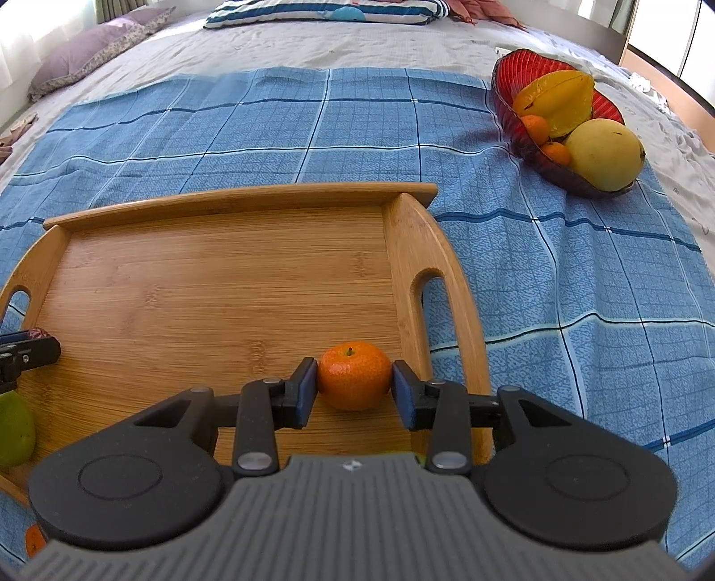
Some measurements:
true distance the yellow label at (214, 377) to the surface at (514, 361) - not in frame
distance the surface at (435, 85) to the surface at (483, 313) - 0.34 m
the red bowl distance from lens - 0.31 m
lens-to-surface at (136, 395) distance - 0.16 m
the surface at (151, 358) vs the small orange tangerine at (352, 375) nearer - the small orange tangerine at (352, 375)
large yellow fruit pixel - (603, 154)
